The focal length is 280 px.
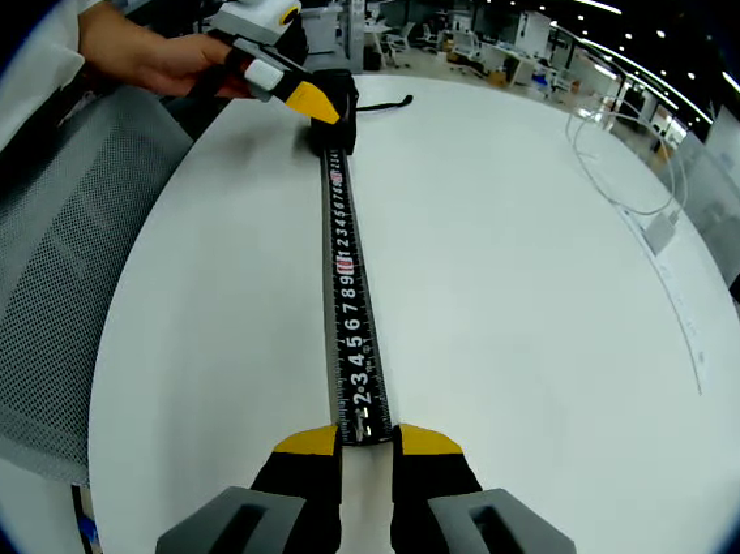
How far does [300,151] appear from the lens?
275 mm

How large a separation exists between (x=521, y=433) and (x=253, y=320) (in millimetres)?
174

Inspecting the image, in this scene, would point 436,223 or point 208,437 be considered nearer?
point 208,437

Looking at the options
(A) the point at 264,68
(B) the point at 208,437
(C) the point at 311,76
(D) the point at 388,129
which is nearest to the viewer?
(B) the point at 208,437

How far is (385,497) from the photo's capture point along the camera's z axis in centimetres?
10.4

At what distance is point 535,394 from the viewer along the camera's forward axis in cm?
13.6

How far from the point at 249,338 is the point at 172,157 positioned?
32.0 centimetres

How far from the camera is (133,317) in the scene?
0.494 ft

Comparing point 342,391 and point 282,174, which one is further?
point 282,174

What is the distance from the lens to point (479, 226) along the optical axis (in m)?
0.211

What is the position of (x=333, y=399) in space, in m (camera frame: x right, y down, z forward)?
(-0.019, 0.064, 0.133)

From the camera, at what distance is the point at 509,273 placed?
0.608 ft

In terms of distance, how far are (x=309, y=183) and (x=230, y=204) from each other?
0.075 meters

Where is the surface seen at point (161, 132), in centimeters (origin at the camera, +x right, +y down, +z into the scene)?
(-28.6, -20.3, 25.9)

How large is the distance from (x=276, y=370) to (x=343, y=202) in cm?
13.4

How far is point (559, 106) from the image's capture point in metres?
2.762

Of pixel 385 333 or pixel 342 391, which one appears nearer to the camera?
pixel 342 391

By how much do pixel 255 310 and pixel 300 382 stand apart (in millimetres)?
55

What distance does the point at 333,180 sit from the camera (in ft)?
0.737

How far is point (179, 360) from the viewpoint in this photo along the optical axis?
13.8 centimetres

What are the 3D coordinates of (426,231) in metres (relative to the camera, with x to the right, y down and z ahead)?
(0.042, -0.035, 0.204)

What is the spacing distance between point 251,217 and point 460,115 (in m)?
0.338

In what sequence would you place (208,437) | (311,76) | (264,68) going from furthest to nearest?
(311,76) → (264,68) → (208,437)
